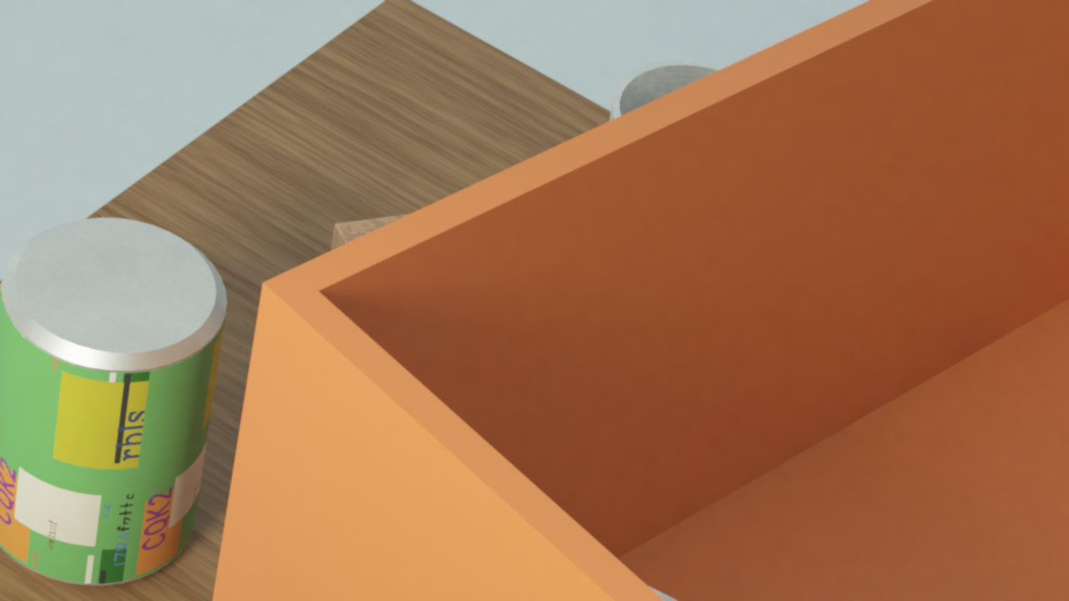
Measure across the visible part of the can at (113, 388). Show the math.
Real size ≈ 12.6 cm
Edges: (113, 218), (113, 583)
Size in the image = 583 − 218 = 365 px
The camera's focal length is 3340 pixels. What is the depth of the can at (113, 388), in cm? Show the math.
Distance from the camera = focal length × real size / size in the image = 3340 × 12.6 / 365 = 115.3 cm
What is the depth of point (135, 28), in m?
2.75
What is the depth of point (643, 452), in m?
1.16
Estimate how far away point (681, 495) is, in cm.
120.3
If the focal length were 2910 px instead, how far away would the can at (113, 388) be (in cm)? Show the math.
Distance from the camera = focal length × real size / size in the image = 2910 × 12.6 / 365 = 100.5 cm
